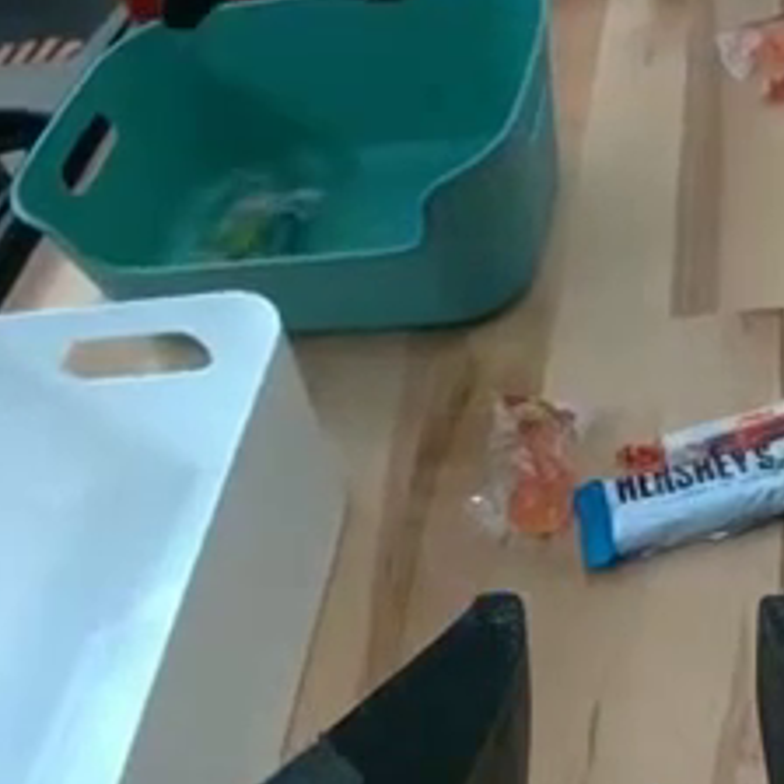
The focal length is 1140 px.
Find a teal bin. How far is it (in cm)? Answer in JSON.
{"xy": [341, 99], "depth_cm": 51.6}
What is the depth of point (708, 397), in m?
0.394
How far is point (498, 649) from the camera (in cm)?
9.1
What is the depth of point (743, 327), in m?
0.412
